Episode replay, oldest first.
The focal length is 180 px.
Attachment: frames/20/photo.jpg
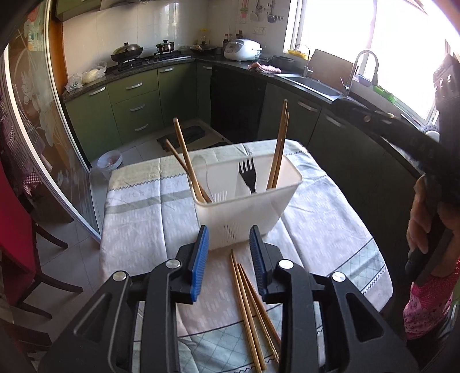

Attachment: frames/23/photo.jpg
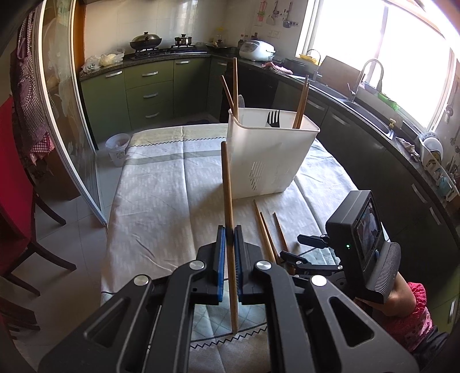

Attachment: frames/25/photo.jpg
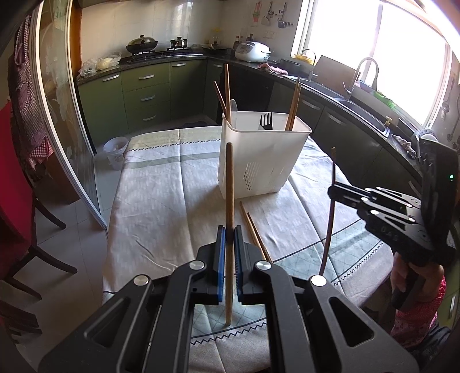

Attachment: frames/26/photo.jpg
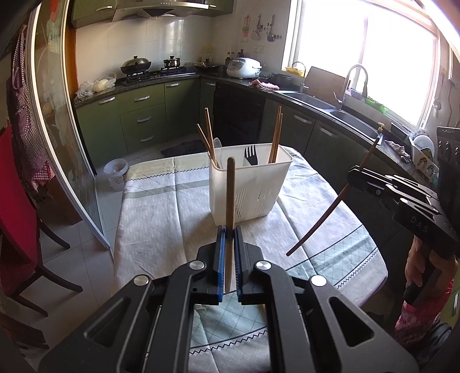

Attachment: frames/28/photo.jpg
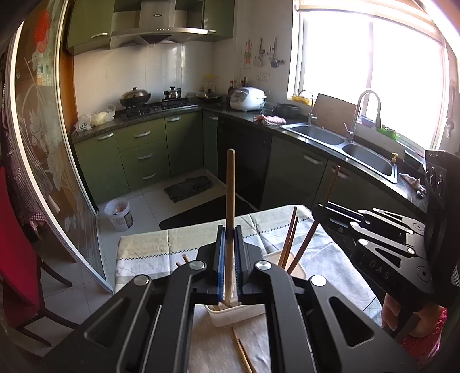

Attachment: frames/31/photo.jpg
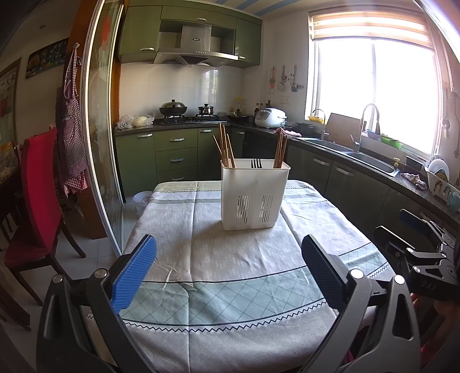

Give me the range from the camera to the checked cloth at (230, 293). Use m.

0.264 meters

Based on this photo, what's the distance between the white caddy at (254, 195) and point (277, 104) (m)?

1.996 meters

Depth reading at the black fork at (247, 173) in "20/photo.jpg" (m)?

0.264 meters

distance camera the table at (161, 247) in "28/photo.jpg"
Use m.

0.428 meters

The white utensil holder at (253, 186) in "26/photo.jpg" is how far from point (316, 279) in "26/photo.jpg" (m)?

0.255 meters

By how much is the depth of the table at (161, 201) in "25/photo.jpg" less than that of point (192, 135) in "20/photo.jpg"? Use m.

1.440 meters

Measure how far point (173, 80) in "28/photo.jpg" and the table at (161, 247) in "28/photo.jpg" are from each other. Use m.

2.038 meters

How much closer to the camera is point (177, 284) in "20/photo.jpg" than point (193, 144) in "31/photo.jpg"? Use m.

1.796 meters

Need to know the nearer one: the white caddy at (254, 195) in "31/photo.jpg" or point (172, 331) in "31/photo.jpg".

point (172, 331) in "31/photo.jpg"

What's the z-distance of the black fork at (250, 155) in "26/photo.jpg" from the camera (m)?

0.339 meters

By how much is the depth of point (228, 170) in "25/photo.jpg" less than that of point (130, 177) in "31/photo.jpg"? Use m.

1.535 meters

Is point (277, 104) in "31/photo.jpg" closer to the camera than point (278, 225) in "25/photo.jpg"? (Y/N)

N

